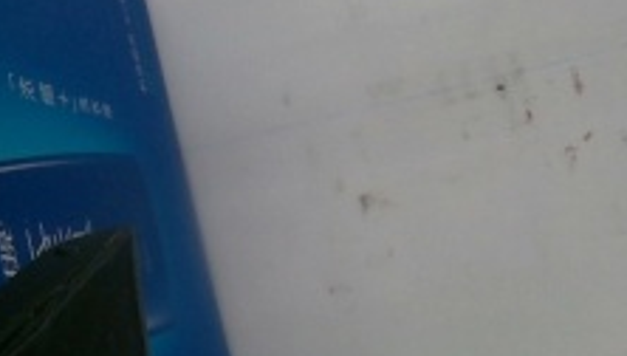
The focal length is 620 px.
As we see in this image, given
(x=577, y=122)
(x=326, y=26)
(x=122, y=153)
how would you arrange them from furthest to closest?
(x=326, y=26) > (x=577, y=122) > (x=122, y=153)

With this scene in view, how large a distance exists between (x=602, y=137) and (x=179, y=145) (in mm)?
188

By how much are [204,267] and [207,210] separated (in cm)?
2.7

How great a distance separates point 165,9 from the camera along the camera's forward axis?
29.4 cm

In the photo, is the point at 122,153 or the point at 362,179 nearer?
the point at 122,153

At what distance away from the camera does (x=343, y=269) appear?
27.4cm

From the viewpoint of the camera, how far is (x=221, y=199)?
287 mm

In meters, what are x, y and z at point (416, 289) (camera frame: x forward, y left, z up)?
(0.267, -0.046, -0.050)

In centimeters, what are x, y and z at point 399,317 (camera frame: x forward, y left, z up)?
(26.9, -3.9, -6.2)

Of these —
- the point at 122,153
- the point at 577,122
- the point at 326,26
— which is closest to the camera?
the point at 122,153

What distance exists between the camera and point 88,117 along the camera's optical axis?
0.217 m

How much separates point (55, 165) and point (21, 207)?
0.023 metres

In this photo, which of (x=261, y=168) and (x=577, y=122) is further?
(x=261, y=168)

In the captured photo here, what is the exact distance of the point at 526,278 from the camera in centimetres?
25.8

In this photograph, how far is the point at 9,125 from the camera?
174mm

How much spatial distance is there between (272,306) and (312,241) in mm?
36

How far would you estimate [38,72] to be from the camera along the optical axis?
194 millimetres

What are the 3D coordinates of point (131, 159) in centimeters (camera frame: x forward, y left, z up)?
(23.9, 6.9, 0.7)

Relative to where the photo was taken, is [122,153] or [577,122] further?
[577,122]

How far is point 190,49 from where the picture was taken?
0.955 ft

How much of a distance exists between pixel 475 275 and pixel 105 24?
0.184m

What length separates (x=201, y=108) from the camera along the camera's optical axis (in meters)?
0.290

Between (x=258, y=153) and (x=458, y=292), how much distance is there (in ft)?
0.359
